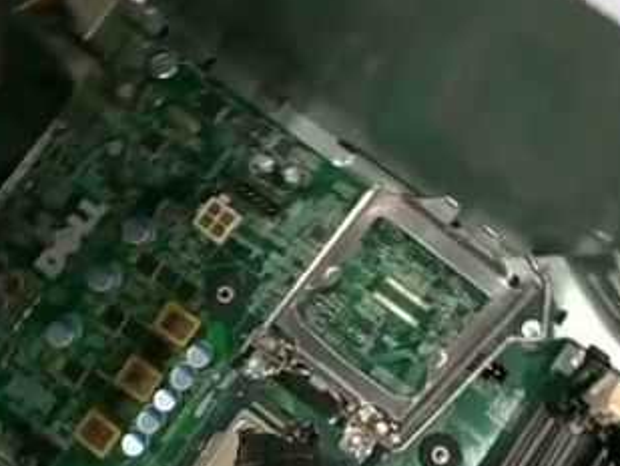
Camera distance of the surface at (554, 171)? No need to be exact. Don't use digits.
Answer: sixteen centimetres
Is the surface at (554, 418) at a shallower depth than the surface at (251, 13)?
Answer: no
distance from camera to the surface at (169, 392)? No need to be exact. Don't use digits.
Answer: twenty-two centimetres
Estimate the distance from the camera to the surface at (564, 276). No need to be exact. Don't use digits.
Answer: twenty-five centimetres
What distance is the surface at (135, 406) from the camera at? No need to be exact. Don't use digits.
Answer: twenty-three centimetres
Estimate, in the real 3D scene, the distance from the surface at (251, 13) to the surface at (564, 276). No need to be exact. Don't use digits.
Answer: thirteen centimetres
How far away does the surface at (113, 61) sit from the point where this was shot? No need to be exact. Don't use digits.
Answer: twenty-three centimetres
